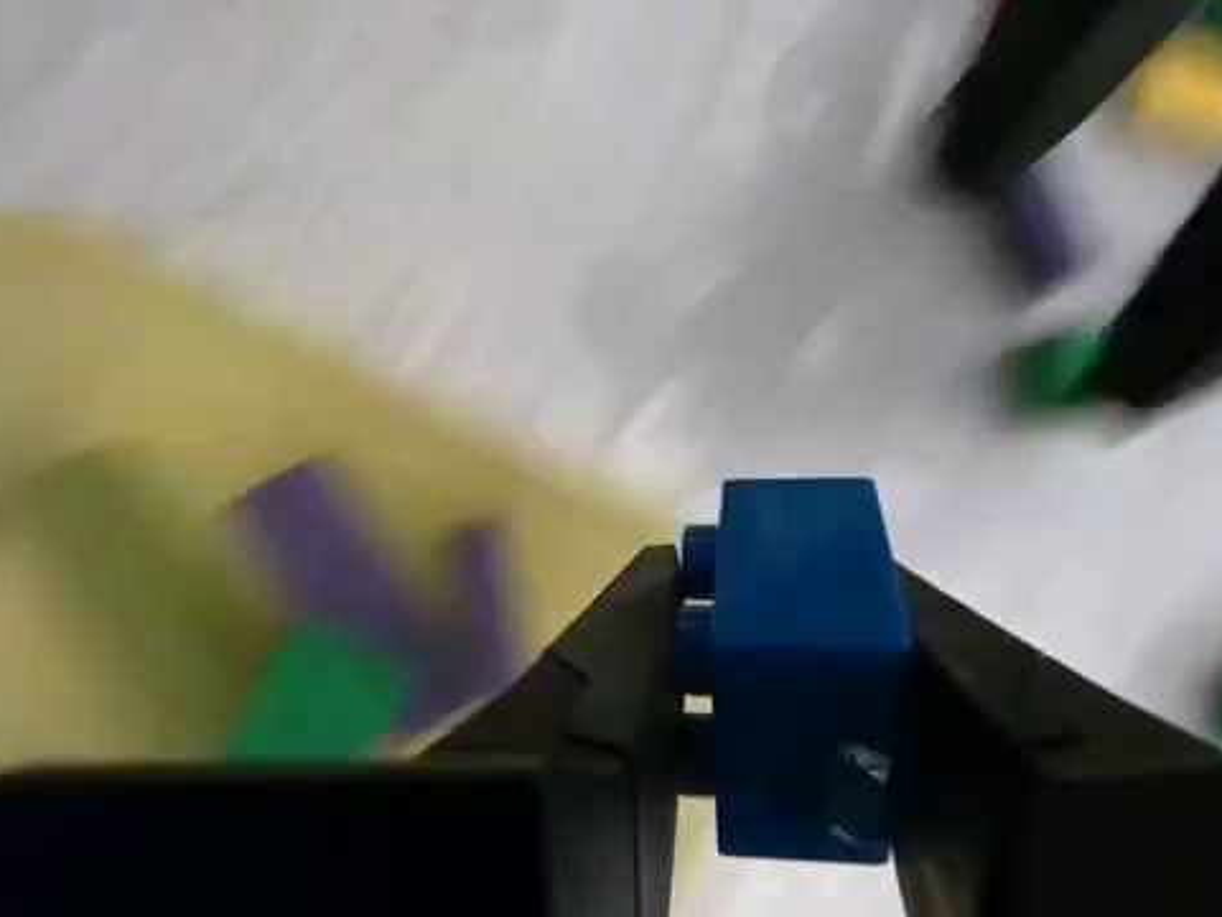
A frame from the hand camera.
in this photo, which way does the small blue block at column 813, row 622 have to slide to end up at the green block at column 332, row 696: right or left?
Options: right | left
left

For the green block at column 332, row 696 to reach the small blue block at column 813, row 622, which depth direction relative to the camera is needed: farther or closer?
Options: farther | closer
closer

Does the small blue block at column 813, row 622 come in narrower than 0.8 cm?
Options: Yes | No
No

